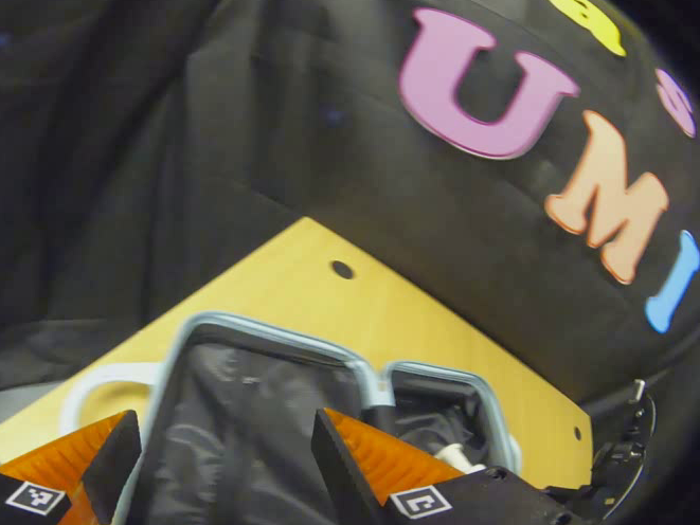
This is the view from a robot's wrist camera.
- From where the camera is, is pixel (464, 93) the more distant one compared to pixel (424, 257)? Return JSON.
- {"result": false}
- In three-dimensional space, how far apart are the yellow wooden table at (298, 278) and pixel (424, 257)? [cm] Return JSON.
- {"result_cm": 30.5}
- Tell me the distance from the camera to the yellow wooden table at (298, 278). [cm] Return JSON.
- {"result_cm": 57.4}
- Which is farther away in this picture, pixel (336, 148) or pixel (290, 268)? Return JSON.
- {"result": "pixel (336, 148)"}
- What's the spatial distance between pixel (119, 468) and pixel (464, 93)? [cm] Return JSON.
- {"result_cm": 72.3}
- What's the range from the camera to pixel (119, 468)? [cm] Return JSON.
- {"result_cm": 7.8}
